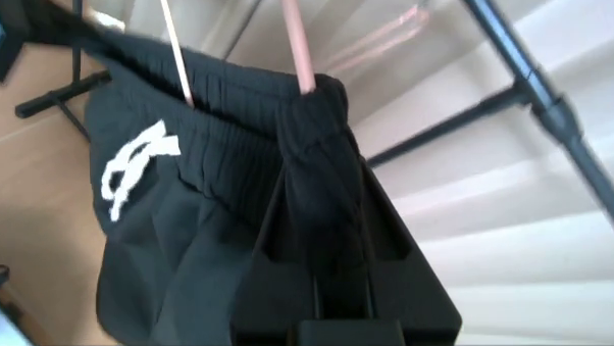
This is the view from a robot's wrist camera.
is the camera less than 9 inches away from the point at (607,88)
No

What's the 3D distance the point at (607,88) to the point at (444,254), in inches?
22.2 inches

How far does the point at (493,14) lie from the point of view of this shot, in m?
0.320 meters

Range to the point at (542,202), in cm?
66.4 centimeters

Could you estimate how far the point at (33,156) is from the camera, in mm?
1022 millimeters

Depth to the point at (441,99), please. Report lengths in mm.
651 millimeters

